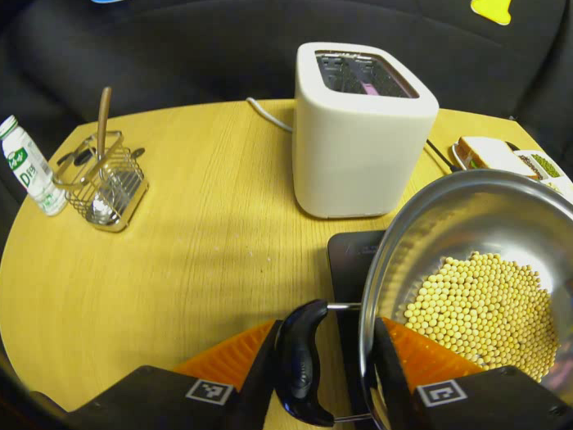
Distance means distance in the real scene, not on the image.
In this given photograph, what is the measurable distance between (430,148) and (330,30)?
369mm

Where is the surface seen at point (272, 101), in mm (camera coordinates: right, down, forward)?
(-37, -259, 484)

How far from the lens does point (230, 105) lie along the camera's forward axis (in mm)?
489

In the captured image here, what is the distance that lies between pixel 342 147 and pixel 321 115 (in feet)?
0.120

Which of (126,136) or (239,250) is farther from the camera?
(126,136)

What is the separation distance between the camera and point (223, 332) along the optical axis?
0.722ft

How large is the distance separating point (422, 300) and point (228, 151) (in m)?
0.343

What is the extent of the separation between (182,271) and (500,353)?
0.319 m

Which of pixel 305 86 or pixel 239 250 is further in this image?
pixel 239 250

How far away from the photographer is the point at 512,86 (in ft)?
1.534

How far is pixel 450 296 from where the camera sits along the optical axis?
176mm

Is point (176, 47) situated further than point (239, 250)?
Yes

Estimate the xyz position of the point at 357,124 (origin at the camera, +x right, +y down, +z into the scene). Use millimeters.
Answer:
(51, -77, 179)

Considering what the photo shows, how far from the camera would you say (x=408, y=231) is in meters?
0.157

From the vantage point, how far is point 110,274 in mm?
259

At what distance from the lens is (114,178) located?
27.3 centimetres

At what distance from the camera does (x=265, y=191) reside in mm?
331

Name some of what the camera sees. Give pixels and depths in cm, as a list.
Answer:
- toaster (360, 129): 18.4 cm
- pot (494, 233): 19.2 cm
